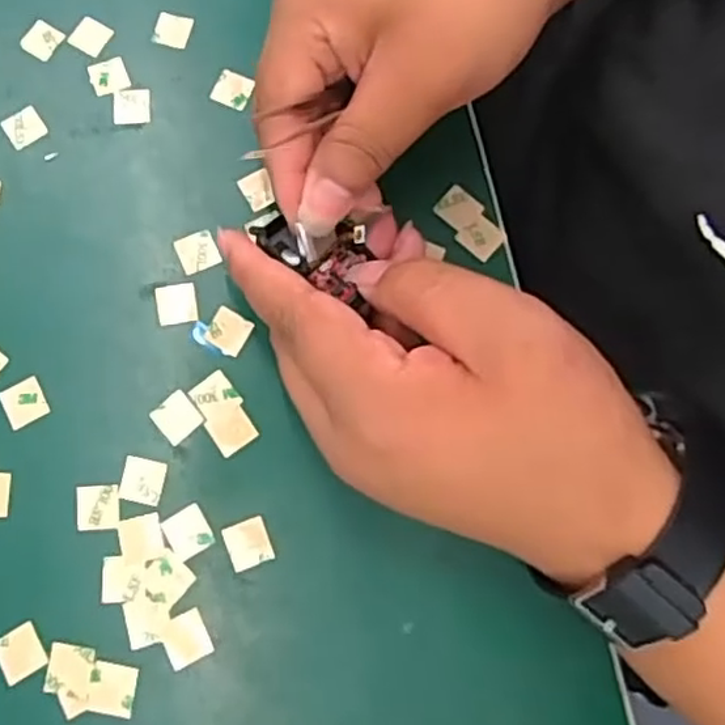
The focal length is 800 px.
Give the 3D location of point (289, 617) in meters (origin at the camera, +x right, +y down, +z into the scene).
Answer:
(-0.030, 0.086, 0.300)

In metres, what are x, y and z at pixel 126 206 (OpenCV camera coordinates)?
(-0.097, -0.064, 0.305)

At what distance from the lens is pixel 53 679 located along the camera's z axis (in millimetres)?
283

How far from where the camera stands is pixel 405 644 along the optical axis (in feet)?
1.00

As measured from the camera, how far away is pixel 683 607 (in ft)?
0.83

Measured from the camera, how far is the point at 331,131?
0.26 m

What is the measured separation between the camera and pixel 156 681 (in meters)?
0.29

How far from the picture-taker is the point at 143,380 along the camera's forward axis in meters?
0.30

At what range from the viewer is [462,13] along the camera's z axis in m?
0.25

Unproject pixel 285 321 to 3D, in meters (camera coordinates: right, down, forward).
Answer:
(-0.027, -0.015, 0.257)

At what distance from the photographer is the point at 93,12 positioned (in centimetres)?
31.4

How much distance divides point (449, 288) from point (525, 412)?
0.04m

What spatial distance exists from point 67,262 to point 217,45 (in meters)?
0.12

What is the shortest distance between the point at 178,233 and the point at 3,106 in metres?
0.10

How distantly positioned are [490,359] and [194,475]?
0.12 m

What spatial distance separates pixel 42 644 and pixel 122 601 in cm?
3.1

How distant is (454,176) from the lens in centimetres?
33.2

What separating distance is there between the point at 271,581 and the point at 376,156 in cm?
15.5
